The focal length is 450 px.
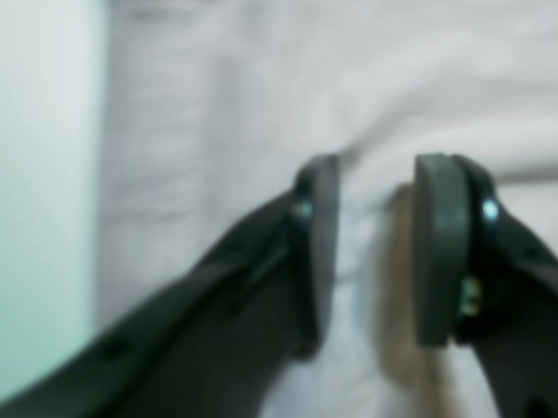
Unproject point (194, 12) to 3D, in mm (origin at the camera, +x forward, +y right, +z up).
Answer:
(121, -20, 50)

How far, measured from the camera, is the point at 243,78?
0.12 m

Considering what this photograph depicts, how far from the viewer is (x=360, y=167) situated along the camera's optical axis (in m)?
0.12

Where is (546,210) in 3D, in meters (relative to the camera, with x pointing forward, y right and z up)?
(0.124, 0.081, -0.001)

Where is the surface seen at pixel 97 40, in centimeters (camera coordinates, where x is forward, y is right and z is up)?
(11.7, -4.1, 3.9)

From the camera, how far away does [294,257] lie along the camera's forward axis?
89mm

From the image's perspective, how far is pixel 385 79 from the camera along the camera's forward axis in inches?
4.82

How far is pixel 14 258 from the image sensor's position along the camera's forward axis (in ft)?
0.36

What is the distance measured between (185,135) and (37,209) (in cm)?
3.5

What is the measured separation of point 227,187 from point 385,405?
0.225 feet

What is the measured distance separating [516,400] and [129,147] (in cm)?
10.0

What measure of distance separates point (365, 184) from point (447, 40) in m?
0.05

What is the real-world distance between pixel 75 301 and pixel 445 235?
8.1 cm

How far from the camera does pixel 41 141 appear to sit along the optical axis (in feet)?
0.37

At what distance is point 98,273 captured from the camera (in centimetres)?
11.2

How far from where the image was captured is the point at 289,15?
0.12 meters

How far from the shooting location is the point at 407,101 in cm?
12.2
